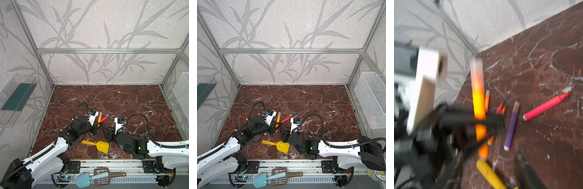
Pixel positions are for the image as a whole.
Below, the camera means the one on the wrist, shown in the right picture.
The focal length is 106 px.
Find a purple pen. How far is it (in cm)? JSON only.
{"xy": [511, 127], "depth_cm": 29.7}
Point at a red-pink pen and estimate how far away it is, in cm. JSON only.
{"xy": [544, 106], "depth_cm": 27.0}
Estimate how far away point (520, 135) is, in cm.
28.2
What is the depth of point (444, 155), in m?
0.120
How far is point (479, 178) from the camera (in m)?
0.293
